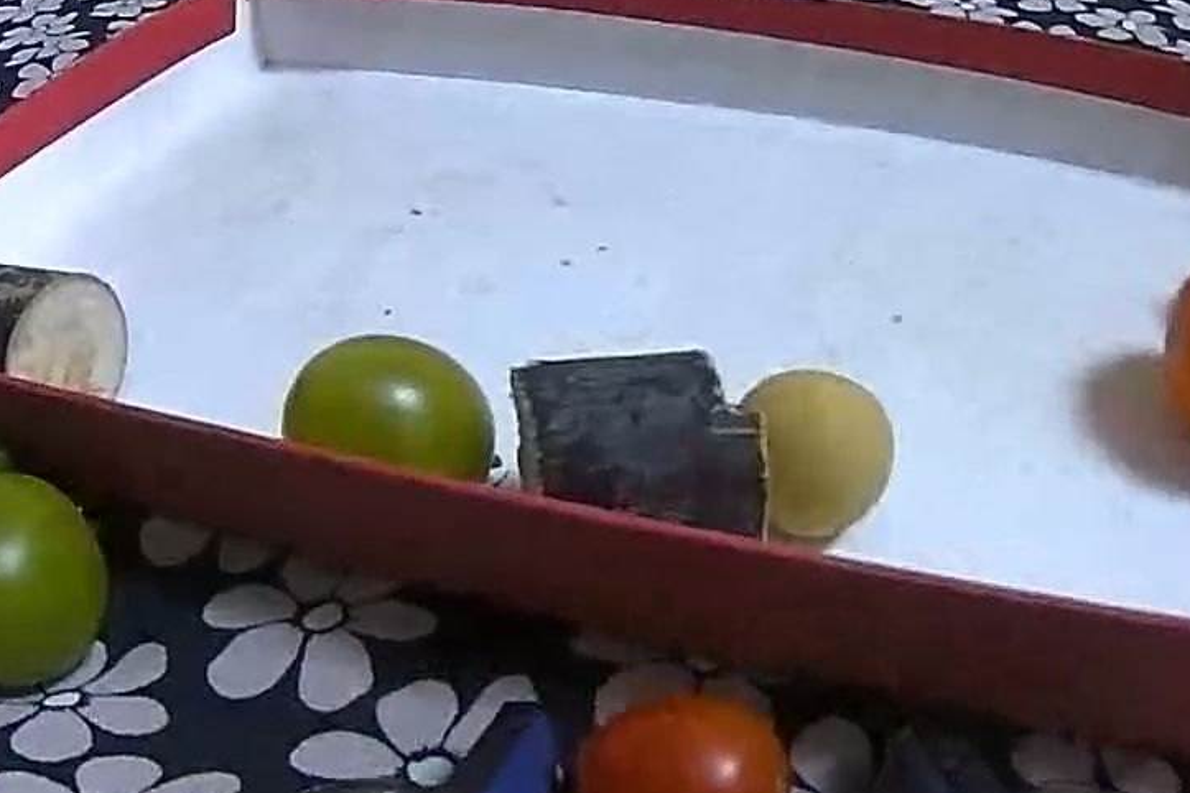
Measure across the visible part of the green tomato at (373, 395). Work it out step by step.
Real size ≈ 3.3 cm
Endpoints: (295, 378), (493, 423)
Size in the image = √((493 − 295)² + (423 − 378)²) = 203 px
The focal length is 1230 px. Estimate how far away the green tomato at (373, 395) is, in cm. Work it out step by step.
Distance = focal length × real size ÷ size in the image = 1230 × 3.3 ÷ 203 = 20.0 cm
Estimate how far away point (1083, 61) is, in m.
0.293
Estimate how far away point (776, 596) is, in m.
0.162
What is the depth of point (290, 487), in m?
0.176
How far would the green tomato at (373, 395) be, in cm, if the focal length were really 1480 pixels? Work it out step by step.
Distance = focal length × real size ÷ size in the image = 1480 × 3.3 ÷ 203 = 24.1 cm
